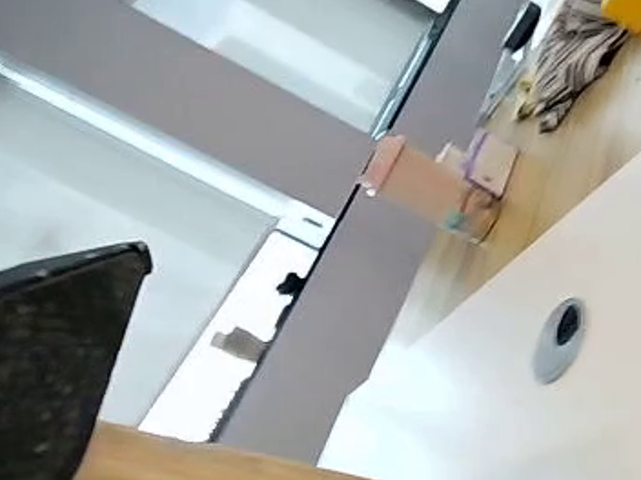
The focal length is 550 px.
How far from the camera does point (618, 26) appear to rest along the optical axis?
1.695ft

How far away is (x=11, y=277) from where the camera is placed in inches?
3.18

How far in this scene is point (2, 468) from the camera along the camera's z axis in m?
0.070

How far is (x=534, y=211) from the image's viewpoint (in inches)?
18.35

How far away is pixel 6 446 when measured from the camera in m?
0.071

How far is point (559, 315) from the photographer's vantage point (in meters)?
0.309

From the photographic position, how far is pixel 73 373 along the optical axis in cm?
8.0
